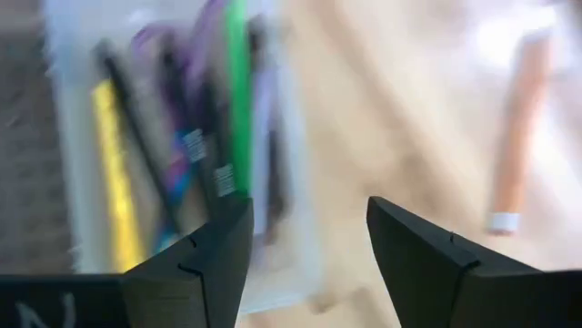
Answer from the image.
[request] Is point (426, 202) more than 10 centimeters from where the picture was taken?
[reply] Yes
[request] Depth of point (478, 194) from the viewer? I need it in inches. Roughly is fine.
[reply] 10 inches
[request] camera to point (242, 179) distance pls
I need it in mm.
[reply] 200 millimeters
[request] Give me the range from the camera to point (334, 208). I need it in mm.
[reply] 225 millimeters
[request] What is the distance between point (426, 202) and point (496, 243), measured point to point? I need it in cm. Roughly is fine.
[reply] 7 centimeters
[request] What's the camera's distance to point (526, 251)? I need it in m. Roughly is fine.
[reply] 0.25 meters
